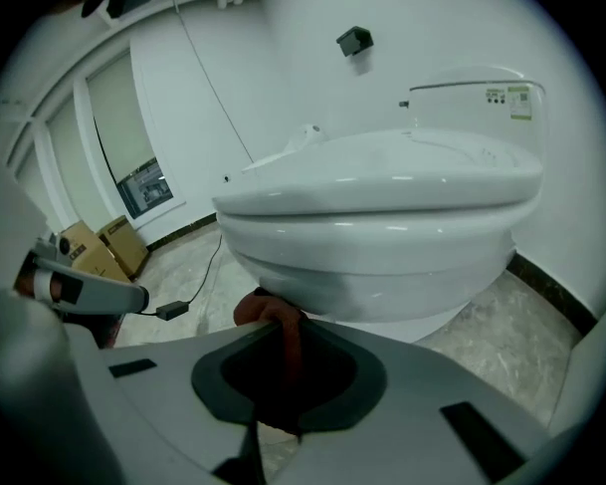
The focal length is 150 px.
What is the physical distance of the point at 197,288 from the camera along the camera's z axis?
27.47 inches

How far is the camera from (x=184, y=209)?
1.418 metres

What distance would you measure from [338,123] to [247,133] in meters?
0.966

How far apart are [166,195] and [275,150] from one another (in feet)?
4.351

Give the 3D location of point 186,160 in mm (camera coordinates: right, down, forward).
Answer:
(-1215, -868, 1219)

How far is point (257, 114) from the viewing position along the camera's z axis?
49.79 inches

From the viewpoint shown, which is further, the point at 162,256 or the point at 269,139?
the point at 269,139

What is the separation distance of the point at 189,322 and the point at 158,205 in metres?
1.569

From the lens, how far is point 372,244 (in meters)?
0.068

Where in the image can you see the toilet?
(376, 221)

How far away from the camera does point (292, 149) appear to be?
108.6 centimetres

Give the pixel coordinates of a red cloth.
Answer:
(262,308)

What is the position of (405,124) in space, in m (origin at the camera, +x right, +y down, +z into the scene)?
(0.533, -0.603, 0.576)

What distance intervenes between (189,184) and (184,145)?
1.385 feet

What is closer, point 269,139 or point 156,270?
point 156,270

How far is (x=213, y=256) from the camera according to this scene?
0.936 m

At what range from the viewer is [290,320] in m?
0.098

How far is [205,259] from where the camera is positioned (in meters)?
0.928

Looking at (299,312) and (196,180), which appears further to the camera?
(196,180)
